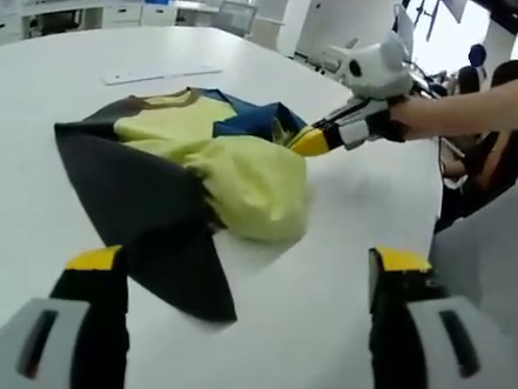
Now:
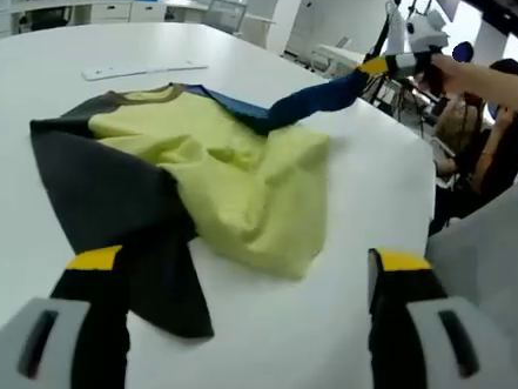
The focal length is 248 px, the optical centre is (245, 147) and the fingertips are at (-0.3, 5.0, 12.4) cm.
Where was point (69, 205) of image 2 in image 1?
[99, 204]
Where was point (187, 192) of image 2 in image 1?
[212, 189]
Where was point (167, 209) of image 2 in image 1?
[193, 206]
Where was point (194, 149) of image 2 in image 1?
[217, 150]
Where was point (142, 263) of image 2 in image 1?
[171, 255]
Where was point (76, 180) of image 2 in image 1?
[105, 180]
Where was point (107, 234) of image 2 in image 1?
[137, 230]
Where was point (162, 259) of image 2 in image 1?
[190, 251]
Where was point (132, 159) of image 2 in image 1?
[158, 160]
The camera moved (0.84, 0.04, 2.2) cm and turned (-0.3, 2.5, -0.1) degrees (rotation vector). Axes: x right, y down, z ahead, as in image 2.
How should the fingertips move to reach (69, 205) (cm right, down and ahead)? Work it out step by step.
Same point in image 1: (99, 204)
Lens distortion: too large to triangulate
Estimated depth ~ 18.0 cm
Right of the camera ~ -16.0 cm
Down from the camera ~ 5.2 cm
Offset = (right, down, depth) - fingertips = (-16.0, 5.2, 18.0) - (-0.3, 5.0, 12.4) = (-15.7, 0.2, 5.6) cm
Between the fingers? no
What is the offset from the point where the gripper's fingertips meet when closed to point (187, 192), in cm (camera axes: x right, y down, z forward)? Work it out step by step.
Same point in image 1: (212, 189)
Lens distortion: too large to triangulate
Estimated depth ~ 19.4 cm
Right of the camera ~ -4.7 cm
Down from the camera ~ 3.6 cm
Offset = (right, down, depth) - fingertips = (-4.7, 3.6, 19.4) - (-0.3, 5.0, 12.4) = (-4.4, -1.4, 7.0) cm
Between the fingers? no
